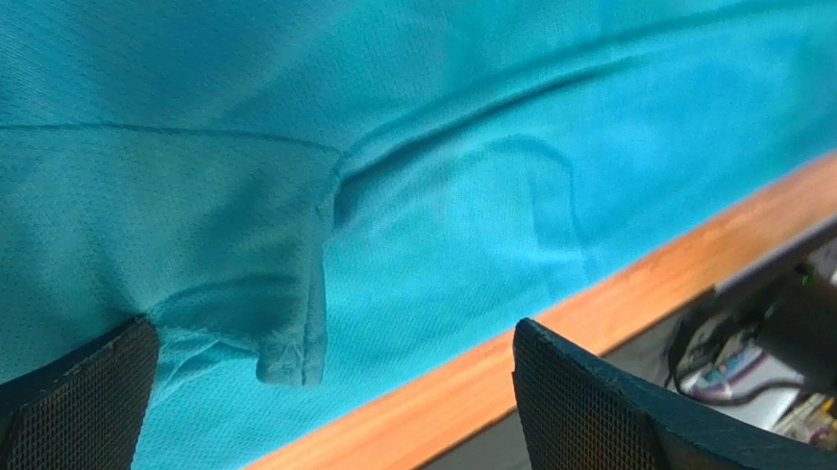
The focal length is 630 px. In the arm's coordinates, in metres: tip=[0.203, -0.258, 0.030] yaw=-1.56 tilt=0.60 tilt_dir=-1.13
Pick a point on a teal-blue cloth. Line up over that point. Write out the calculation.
Teal-blue cloth: pixel (284, 124)
Spot straight below the gripper: (290, 284)
Gap right in the picture ≈ 0.002 m
Gap up in the picture ≈ 0.043 m
Picture right, in the arm's axes = (cos(yaw), sin(yaw)) = (cos(-1.56), sin(-1.56)) = (0.011, -1.000)
Picture up, in the arm's axes = (-sin(yaw), cos(yaw)) = (1.000, 0.011)
Move = gap right * picture right + gap up * picture up = 0.002 * (0.011, -1.000) + 0.043 * (1.000, 0.011) = (0.043, -0.002) m
Target = tip + move = (0.203, -0.258) + (0.043, -0.002) = (0.246, -0.260) m
Length of the move = sqrt(0.043^2 + (-0.002)^2) = 0.043 m
Lined up to begin with (within 0.02 m)? 0.043 >= 0.02, so no
